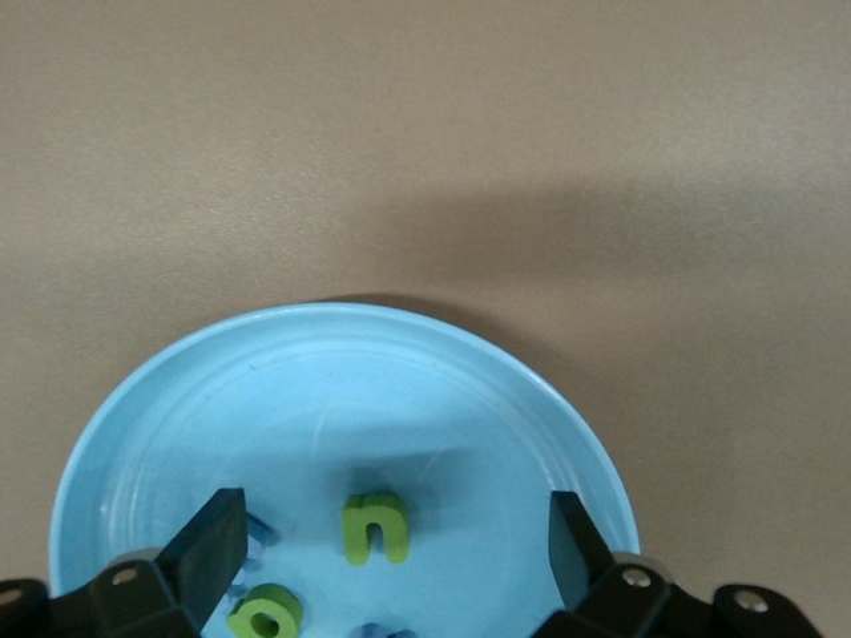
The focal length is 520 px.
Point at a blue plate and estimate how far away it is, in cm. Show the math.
Position in the image: (306, 406)
Edge pixels: (65, 470), (614, 470)
Apparent size = 614 - 65 = 549 px
True size ~ 17.6 cm
Depth = focal length * true size / apparent size = 520 * 17.6 / 549 = 16.7 cm
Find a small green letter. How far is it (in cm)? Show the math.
Position in the image: (270, 612)
Edge pixels: (233, 610), (302, 610)
Apparent size = 302 - 233 = 69 px
True size ~ 2.6 cm
Depth = focal length * true size / apparent size = 520 * 2.6 / 69 = 19.6 cm
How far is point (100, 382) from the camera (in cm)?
19.0
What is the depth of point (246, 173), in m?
0.175
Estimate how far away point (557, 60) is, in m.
0.167
